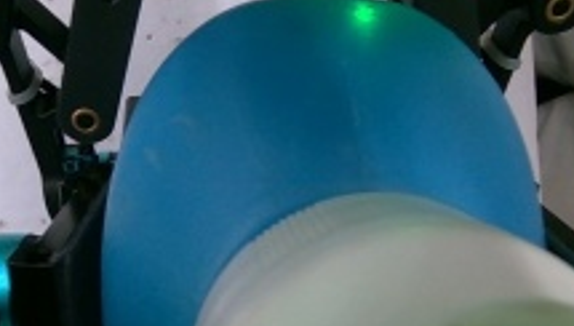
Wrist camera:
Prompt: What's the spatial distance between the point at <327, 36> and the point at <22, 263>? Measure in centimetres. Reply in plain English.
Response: The straight-line distance between the point at <327, 36> and the point at <22, 263> is 5.4 centimetres.

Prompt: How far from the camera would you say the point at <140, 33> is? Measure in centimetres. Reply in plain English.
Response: The point at <140, 33> sits 29.1 centimetres from the camera.

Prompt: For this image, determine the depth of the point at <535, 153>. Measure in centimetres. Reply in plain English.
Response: The depth of the point at <535, 153> is 32.3 centimetres.

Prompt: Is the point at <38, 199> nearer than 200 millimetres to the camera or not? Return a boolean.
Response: False

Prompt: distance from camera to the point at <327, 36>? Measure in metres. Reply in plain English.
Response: Measured from the camera, the point at <327, 36> is 0.061 metres away.

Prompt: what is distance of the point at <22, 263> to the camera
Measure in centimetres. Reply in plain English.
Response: In camera coordinates, the point at <22, 263> has a depth of 8.0 centimetres.

